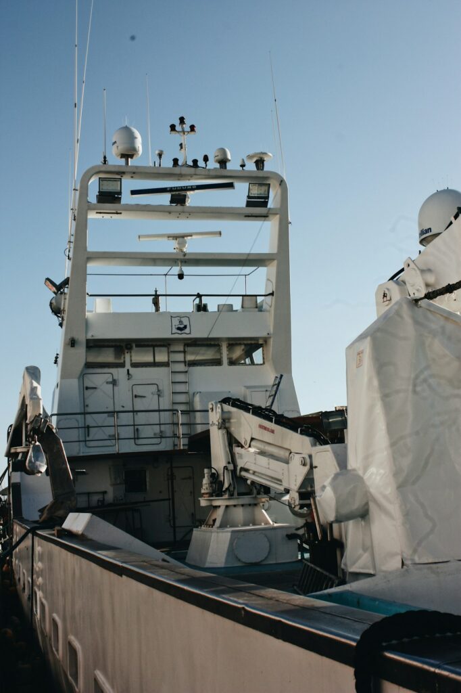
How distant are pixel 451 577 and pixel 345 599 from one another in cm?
65

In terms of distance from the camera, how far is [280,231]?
18.2 meters

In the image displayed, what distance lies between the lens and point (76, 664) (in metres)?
5.82

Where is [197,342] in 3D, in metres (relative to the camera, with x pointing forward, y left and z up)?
(17.88, 0.75, 0.10)

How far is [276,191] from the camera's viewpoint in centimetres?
1864

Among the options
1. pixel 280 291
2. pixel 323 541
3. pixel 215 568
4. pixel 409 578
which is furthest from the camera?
pixel 280 291

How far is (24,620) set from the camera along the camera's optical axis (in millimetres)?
9953

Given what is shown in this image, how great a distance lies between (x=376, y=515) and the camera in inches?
199

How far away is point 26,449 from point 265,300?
7.86m

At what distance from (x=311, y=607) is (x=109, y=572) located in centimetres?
233

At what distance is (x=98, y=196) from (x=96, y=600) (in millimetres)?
13792

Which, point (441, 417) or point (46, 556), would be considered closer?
point (441, 417)

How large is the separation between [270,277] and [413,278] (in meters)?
12.7

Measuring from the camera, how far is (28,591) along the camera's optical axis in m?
9.48

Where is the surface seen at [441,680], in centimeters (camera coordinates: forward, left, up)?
(164, -44, -70)

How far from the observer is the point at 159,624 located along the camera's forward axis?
3.70m

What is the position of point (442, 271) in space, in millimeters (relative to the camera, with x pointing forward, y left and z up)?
(5598, -1518, 535)

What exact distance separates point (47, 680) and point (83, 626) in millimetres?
2091

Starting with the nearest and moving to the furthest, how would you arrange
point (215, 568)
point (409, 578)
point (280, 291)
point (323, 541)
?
point (409, 578) < point (323, 541) < point (215, 568) < point (280, 291)

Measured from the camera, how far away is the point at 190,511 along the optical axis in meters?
16.8

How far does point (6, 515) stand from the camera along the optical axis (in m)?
18.0

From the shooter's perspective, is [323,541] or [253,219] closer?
[323,541]

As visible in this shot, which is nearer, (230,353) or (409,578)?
(409,578)
